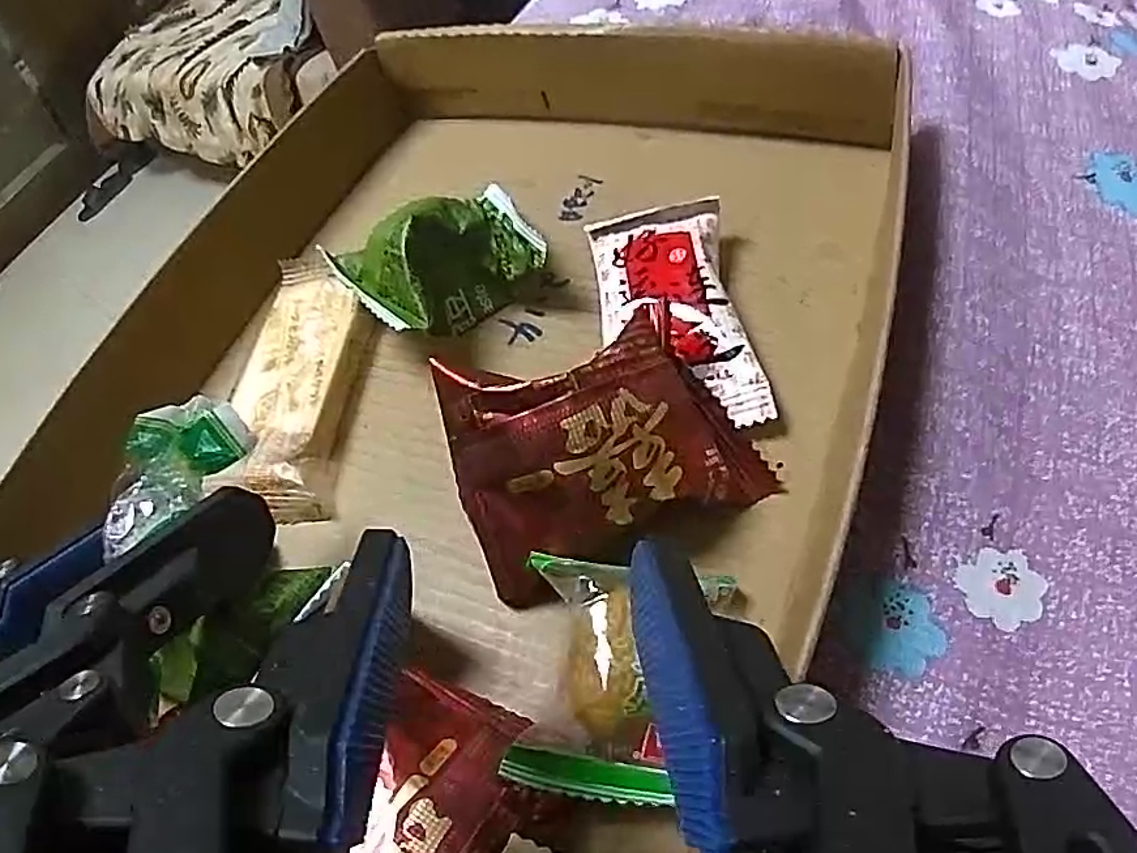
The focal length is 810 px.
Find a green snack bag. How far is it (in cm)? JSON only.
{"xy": [441, 264], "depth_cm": 21.4}
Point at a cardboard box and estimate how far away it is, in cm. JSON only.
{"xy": [588, 122], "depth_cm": 28.6}
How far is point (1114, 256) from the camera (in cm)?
17.4
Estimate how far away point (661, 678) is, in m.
0.094
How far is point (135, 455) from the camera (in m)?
0.169
